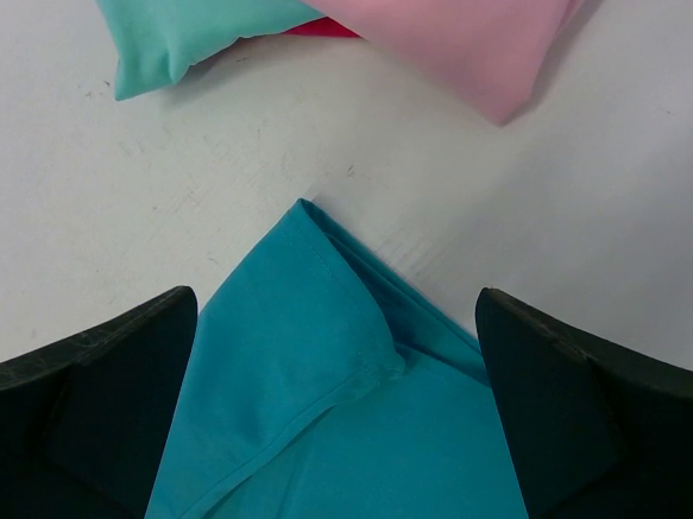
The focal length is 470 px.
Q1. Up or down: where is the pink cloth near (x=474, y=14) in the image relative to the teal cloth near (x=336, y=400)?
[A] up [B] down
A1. [A]

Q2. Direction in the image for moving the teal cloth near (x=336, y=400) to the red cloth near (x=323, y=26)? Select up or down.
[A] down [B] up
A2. [B]

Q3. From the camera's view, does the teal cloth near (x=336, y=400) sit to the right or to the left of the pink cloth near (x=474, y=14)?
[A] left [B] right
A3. [A]

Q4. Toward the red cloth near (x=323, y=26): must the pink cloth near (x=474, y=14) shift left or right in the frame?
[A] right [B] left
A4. [B]

